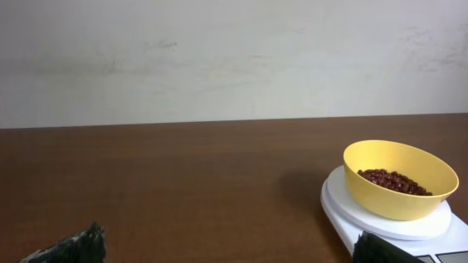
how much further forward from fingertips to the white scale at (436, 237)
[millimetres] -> 153 mm
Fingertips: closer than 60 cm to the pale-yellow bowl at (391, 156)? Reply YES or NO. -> YES
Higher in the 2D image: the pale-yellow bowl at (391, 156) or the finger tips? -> the pale-yellow bowl at (391, 156)
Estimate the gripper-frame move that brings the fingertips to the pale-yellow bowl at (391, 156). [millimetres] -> 214 mm to the right, 96 mm down, 252 mm forward
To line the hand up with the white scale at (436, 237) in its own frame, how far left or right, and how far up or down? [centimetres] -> 22.7 cm to the right, 14.6 cm down
